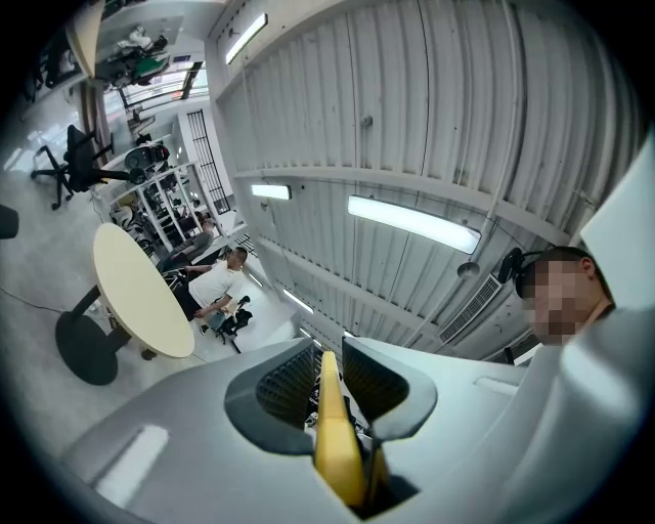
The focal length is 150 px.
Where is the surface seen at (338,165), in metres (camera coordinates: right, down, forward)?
(0.141, -1.143, 1.661)

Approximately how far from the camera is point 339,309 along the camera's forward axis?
12.158ft

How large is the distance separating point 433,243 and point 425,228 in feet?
1.574

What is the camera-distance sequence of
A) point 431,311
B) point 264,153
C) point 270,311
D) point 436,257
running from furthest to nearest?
point 270,311
point 264,153
point 431,311
point 436,257

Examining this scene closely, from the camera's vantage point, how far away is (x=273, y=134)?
6.400 feet

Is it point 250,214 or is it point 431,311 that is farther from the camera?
point 250,214

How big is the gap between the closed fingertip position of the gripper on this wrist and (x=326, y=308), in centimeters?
427.3

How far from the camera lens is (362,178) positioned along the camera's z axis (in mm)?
1420

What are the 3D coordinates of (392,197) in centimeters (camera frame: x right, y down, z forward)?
(69.8, -68.0, 149.2)

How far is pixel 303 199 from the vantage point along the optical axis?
7.858ft

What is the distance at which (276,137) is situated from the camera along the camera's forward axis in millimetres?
1949

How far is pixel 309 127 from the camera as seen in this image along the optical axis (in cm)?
156.1

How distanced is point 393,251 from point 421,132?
1.321 meters

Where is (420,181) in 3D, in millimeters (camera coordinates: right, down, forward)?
(795, -677, 1110)

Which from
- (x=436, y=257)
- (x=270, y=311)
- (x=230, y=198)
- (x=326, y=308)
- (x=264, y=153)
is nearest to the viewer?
(x=436, y=257)

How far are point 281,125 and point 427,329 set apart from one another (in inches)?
146.12

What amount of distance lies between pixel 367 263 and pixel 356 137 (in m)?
1.645

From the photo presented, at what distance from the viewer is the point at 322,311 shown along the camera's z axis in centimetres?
450.2

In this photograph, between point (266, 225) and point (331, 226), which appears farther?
point (266, 225)

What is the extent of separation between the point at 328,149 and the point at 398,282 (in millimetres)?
1990

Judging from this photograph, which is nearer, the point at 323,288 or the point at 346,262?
the point at 346,262

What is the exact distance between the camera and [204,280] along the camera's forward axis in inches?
55.49

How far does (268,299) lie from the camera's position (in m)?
6.248

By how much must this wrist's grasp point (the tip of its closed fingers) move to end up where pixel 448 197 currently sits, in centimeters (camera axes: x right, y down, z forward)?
(98.8, -57.8, 90.2)

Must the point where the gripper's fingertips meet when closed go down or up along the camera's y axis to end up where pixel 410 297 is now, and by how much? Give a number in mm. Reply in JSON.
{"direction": "down", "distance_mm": 474}

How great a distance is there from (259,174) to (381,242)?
2403mm

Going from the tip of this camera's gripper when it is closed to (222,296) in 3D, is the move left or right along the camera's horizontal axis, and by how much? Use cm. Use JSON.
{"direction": "left", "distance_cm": 119.1}
